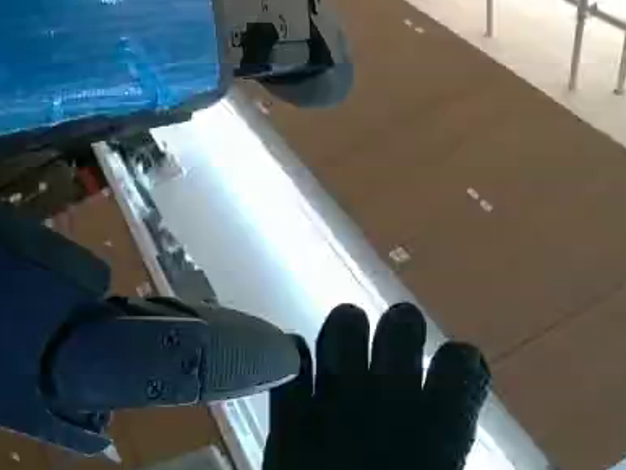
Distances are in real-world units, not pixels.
How far does the point at column 239, row 457 sit from the point at column 373, row 8? No need to be exact. Reply in plain English.
Answer: Straight line: 2.0 m.
How far does the point at column 391, row 420 sit from the point at column 393, row 60? No need to be exact. Reply in plain English.
Answer: Straight line: 2.4 m.
How far does the point at column 222, row 141 sit from the point at column 299, row 145? No need to be exact. Reply in plain English.
Answer: Straight line: 0.6 m.
What's the camera's distance to the point at column 222, row 141? No need to be exact. Reply in plain English.
Answer: It's 2.9 m away.
Need depth of the point at column 393, row 60 from the camera. No need to be exact. Reply in plain English.
Answer: It's about 2.6 m away.
